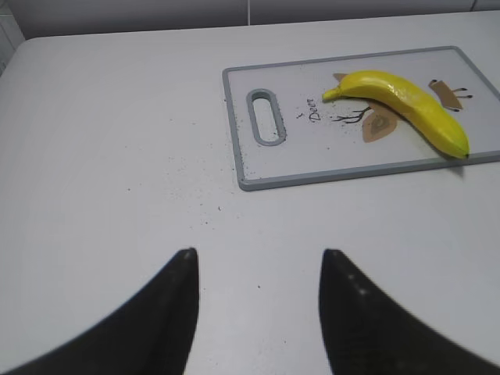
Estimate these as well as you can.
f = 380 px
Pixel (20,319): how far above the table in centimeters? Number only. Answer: 0.0
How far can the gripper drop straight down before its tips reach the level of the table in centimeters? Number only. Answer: 22.3
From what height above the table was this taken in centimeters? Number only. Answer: 33.7
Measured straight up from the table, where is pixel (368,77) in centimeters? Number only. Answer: 3.7
